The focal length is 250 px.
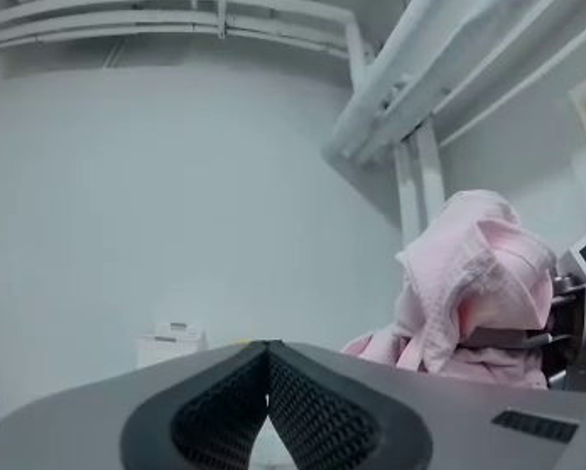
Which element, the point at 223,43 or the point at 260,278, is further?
the point at 223,43

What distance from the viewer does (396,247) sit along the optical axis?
1625 millimetres

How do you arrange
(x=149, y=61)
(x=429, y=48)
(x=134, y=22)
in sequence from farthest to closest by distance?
(x=149, y=61)
(x=134, y=22)
(x=429, y=48)

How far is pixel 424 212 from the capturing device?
1.242 meters

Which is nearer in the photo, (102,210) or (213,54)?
(102,210)

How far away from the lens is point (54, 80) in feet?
3.987

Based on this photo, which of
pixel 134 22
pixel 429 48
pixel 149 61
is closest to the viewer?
pixel 429 48

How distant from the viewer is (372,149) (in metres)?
1.445

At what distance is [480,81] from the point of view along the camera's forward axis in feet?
3.101

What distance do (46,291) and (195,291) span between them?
899 millimetres

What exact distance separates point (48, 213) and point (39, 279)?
39.9cm

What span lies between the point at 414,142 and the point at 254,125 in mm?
957

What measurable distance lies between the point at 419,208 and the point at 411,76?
2.134 ft

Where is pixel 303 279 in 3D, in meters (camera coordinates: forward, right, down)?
(1.439, 0.059, 0.254)

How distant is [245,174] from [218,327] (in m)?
0.875

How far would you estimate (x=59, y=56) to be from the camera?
1241mm

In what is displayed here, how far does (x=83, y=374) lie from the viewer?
1052 millimetres

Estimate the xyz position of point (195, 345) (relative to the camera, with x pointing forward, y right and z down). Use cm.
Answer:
(90.4, -36.8, 43.4)

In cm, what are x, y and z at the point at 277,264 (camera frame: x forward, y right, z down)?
(141.8, -8.3, 16.6)

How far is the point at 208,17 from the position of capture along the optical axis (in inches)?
47.31

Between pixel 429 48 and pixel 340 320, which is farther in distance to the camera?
pixel 340 320

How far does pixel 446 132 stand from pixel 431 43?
2.027ft

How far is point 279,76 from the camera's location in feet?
5.371
